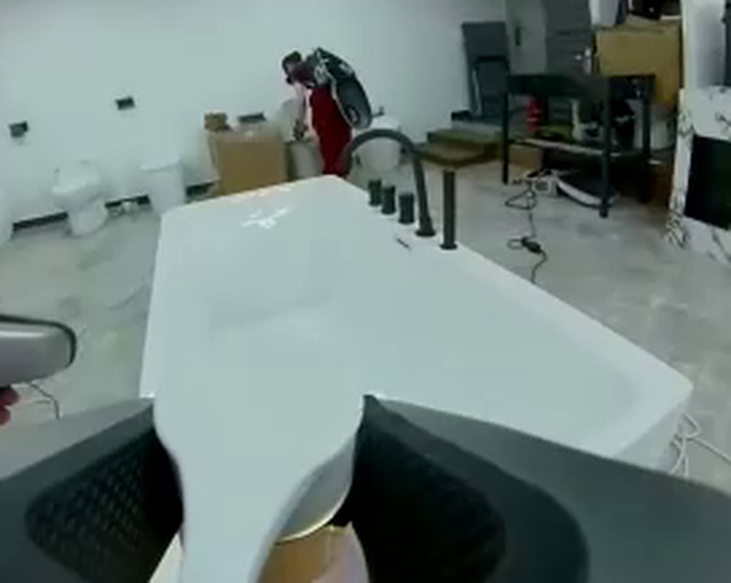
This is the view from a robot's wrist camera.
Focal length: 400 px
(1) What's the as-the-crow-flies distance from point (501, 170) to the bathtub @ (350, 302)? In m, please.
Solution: 2.57 m
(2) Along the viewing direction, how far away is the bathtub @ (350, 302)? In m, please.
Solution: 1.49 m
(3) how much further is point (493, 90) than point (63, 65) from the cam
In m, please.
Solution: 1.73 m
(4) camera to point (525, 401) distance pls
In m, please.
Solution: 0.79 m
